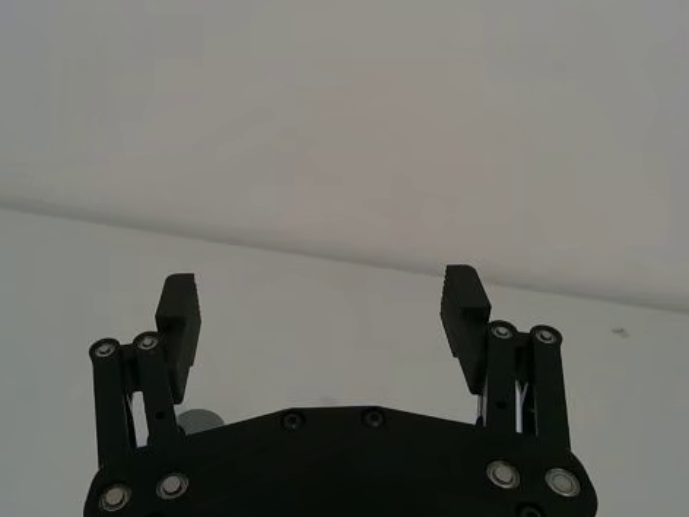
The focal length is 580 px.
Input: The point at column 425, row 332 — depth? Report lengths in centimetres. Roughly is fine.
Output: 39 cm
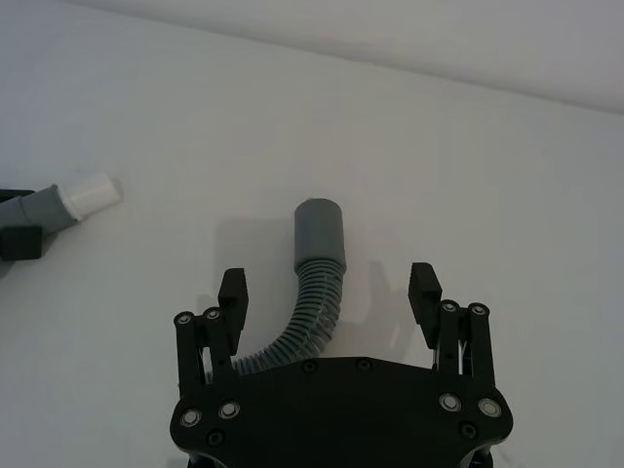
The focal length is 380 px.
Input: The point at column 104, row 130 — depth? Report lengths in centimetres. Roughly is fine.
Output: 29 cm
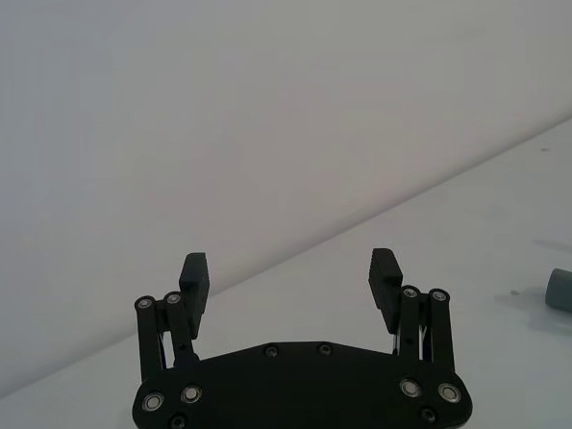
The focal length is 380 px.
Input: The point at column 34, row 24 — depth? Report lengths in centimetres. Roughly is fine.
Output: 25 cm
